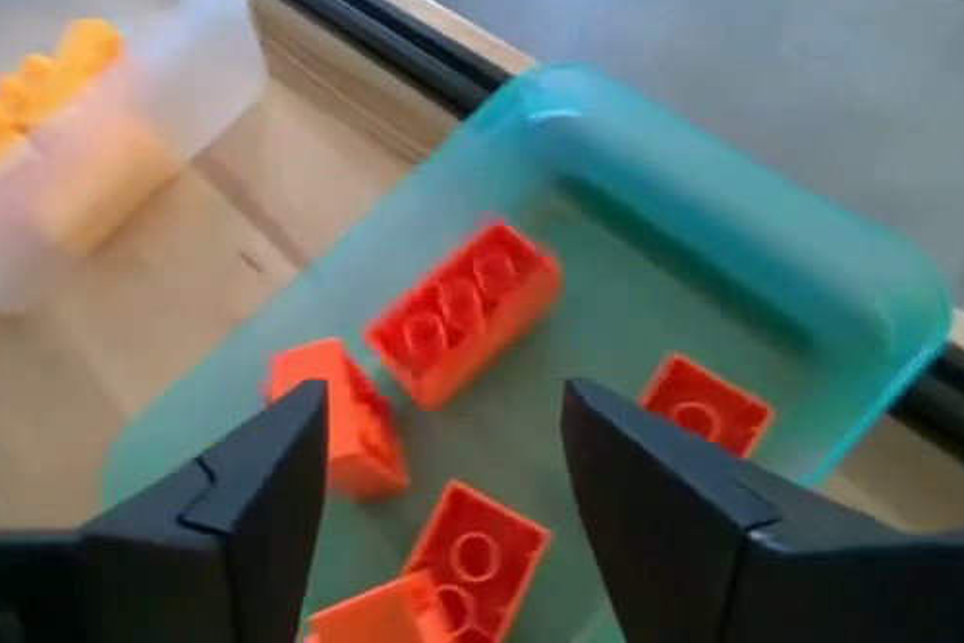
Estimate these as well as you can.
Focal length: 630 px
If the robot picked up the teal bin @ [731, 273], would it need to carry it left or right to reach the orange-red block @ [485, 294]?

left

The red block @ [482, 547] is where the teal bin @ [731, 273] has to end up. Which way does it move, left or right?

left

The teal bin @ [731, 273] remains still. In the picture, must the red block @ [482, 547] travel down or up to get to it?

up

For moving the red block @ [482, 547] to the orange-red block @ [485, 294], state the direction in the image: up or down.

up

